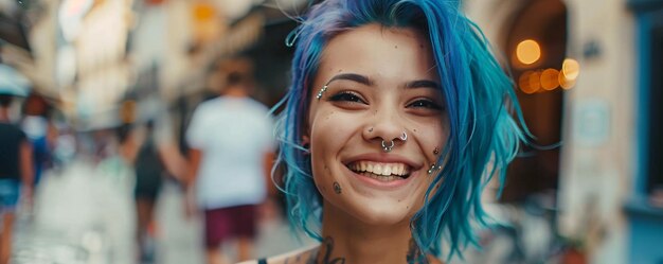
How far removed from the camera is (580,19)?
4.61 m

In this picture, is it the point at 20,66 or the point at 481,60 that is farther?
the point at 20,66

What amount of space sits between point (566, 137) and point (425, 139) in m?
3.74

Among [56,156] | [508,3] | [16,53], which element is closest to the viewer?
[16,53]

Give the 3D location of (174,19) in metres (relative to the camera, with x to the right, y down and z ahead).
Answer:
(-1.16, -0.83, 4.91)

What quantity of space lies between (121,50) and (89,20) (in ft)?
3.43

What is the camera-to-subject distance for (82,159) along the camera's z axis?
358cm

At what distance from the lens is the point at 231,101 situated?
3328 millimetres

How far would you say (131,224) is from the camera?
13.8ft

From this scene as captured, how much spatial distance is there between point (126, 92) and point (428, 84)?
274 cm

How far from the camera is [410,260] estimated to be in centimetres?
143

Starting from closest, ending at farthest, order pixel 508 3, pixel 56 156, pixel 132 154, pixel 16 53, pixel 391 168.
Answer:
pixel 391 168 < pixel 16 53 < pixel 56 156 < pixel 132 154 < pixel 508 3

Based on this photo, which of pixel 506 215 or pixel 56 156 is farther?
pixel 506 215

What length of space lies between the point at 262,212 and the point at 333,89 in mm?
2401

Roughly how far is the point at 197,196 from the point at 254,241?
401 mm

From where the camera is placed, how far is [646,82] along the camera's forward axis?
4391mm

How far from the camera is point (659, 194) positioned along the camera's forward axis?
14.1 ft

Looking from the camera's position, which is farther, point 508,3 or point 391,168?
point 508,3

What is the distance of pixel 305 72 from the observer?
142 cm

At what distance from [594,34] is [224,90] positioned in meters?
2.60

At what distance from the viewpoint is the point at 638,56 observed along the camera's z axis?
4.41m

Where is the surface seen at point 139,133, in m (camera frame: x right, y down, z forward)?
(-1.18, 0.01, 4.09)

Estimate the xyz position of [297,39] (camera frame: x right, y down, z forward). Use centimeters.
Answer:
(-8, -21, 153)
